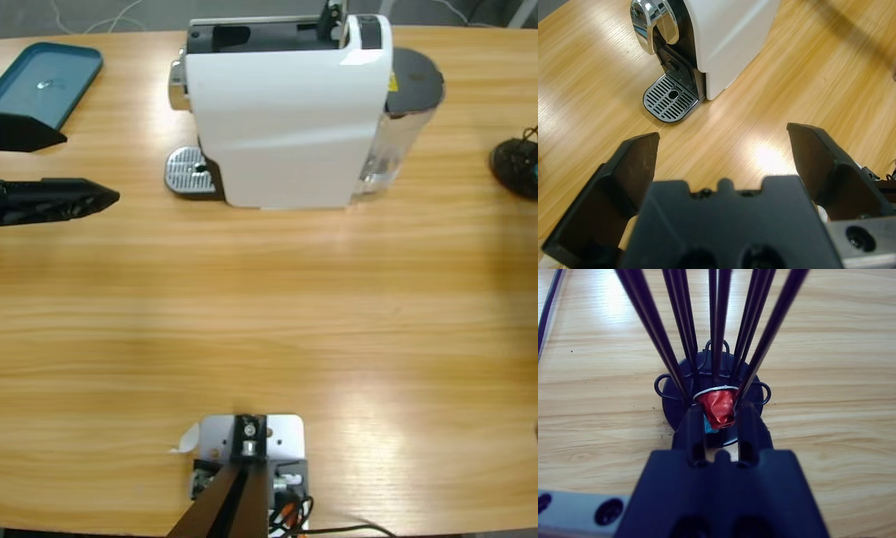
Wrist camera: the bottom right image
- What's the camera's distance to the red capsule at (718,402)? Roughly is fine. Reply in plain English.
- From where the picture was taken, the red capsule at (718,402) is about 5 inches away.
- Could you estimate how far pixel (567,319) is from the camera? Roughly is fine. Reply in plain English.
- From the viewpoint of this photo, pixel (567,319) is 8 inches away.
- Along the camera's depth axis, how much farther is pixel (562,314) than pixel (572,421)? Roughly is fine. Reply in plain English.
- Compared with pixel (572,421), pixel (562,314) is farther from the lens by 1 inch.
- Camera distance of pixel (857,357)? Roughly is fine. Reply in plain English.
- Looking through the camera, pixel (857,357) is about 9 inches away.
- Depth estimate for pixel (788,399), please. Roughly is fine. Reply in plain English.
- Along the camera's viewing axis, pixel (788,399) is 8 inches out.
